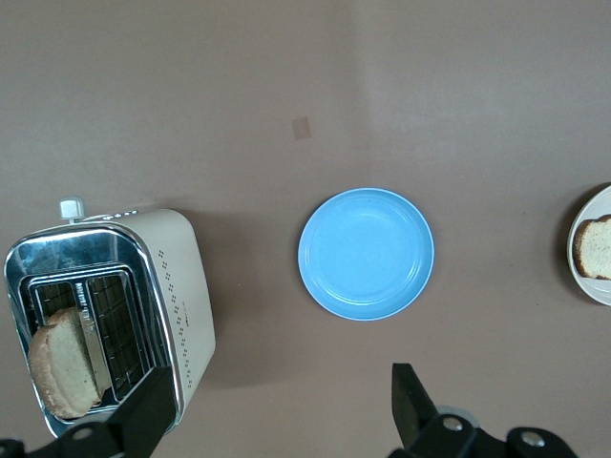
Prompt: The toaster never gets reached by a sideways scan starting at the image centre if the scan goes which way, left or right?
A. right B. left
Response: A

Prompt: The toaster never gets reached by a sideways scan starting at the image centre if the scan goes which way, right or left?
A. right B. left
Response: A

